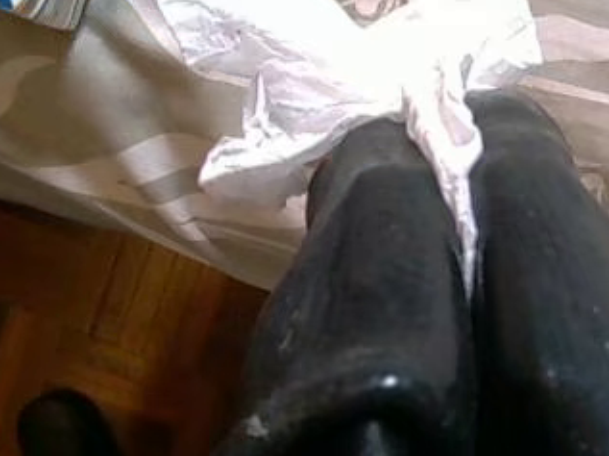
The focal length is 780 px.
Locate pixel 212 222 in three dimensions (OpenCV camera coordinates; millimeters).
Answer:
(-33, -2, 290)

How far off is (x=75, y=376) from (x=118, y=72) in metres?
0.537

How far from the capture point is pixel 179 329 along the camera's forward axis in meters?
0.724

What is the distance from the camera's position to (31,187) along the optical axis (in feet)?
0.991

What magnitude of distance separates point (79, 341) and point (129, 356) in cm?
4.9

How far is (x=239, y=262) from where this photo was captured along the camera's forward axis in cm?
30.7

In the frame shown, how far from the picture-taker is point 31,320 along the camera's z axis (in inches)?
29.57

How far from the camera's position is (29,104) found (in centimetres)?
27.6

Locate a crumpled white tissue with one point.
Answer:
(369,33)

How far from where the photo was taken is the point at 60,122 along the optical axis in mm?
277

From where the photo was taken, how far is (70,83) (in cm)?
26.8

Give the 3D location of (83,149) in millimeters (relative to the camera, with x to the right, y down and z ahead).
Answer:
(-76, -27, 282)

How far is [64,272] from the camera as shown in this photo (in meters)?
0.745

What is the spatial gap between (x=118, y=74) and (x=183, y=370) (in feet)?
1.629

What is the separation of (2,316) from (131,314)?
0.123 meters
